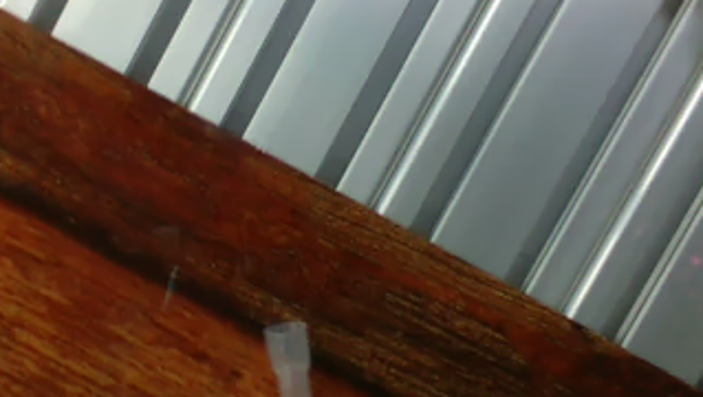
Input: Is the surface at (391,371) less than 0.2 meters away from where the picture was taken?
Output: No
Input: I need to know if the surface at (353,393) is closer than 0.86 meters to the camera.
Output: Yes
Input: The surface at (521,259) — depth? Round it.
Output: About 0.38 meters
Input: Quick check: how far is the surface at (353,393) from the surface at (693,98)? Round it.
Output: About 0.17 meters
